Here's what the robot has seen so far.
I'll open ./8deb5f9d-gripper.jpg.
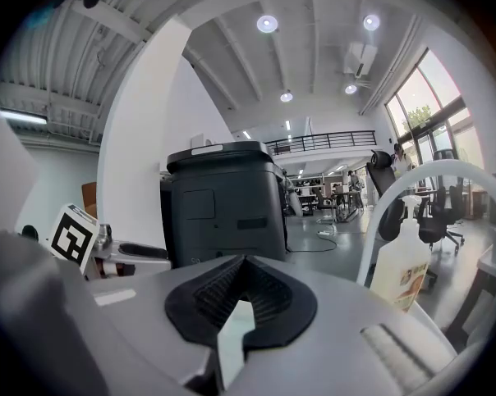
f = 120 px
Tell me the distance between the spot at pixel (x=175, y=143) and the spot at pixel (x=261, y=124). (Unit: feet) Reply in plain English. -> The Euclidean distance from the spot at pixel (x=175, y=143) to the spot at pixel (x=261, y=124) measures 16.6ft.
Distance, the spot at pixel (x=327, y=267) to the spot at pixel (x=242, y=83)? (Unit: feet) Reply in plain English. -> The spot at pixel (x=327, y=267) and the spot at pixel (x=242, y=83) sit about 21.4ft from each other.
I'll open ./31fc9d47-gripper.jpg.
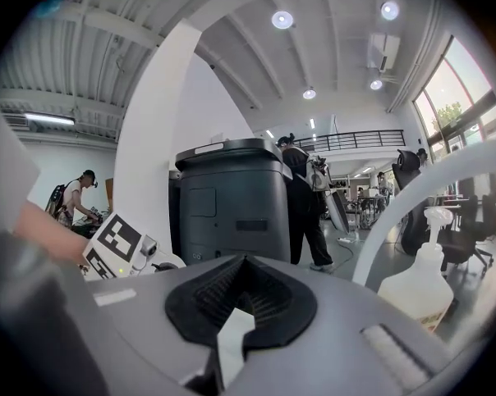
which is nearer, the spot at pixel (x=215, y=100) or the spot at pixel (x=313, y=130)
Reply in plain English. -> Looking at the spot at pixel (x=215, y=100) and the spot at pixel (x=313, y=130), what sits nearer the lens is the spot at pixel (x=215, y=100).
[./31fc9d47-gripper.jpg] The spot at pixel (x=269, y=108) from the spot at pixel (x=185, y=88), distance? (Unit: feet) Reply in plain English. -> The spot at pixel (x=269, y=108) and the spot at pixel (x=185, y=88) are 15.9ft apart.
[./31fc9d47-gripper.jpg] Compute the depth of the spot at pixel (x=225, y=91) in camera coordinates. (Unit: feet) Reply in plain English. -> The distance from the camera to the spot at pixel (x=225, y=91) is 7.4ft.
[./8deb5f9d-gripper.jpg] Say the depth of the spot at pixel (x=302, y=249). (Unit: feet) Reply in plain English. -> Looking through the camera, the spot at pixel (x=302, y=249) is about 5.7ft away.
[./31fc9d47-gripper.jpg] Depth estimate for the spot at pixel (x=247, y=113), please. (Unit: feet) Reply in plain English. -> The spot at pixel (x=247, y=113) lies at roughly 17.6ft from the camera.
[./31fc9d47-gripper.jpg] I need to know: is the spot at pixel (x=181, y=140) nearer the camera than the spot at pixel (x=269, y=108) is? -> Yes
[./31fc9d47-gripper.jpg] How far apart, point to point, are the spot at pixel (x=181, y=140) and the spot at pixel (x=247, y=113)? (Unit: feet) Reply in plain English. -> As the crow flies, the spot at pixel (x=181, y=140) to the spot at pixel (x=247, y=113) is 17.4ft.
